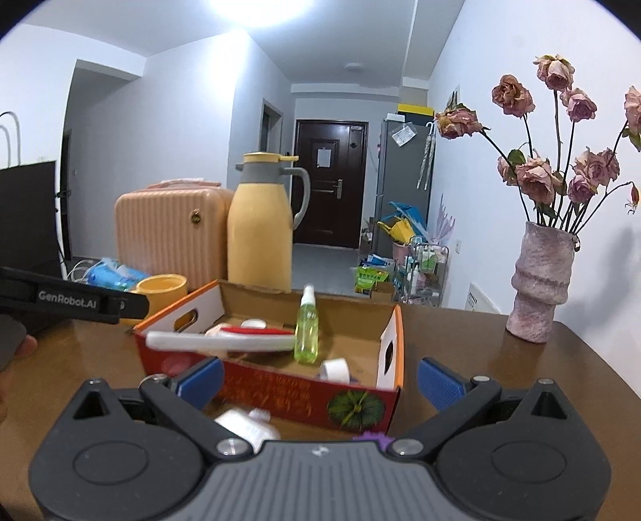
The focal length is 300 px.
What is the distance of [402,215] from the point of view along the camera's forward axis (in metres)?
2.61

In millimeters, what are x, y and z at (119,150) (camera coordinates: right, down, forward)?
(-2433, -1667, 2693)

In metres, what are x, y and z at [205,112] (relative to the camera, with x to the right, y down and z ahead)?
(-1.167, -1.774, 2.446)

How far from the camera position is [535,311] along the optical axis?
494mm

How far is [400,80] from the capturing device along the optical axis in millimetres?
3366

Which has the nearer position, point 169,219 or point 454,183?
point 169,219

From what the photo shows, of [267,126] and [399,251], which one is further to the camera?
[267,126]

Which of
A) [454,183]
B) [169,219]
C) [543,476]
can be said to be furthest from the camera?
[454,183]

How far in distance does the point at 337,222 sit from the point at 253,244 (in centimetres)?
434.7

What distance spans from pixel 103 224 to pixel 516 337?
4193 mm

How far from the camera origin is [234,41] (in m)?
2.15

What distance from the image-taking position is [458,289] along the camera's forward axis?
171.4 centimetres

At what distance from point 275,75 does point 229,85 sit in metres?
1.34

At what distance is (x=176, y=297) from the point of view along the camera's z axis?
18.44 inches

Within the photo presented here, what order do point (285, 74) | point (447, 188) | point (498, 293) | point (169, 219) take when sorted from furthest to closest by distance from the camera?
point (285, 74)
point (447, 188)
point (498, 293)
point (169, 219)

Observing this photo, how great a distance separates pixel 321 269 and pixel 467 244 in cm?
233.5

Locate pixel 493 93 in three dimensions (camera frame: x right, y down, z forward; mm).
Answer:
(285, -326, 353)

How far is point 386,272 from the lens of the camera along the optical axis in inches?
110.32

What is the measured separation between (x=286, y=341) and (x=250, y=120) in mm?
3245

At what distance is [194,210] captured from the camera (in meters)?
0.56

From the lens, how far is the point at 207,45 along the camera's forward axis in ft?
7.19

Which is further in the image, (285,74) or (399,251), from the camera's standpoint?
(285,74)

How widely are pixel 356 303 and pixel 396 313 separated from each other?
0.237ft
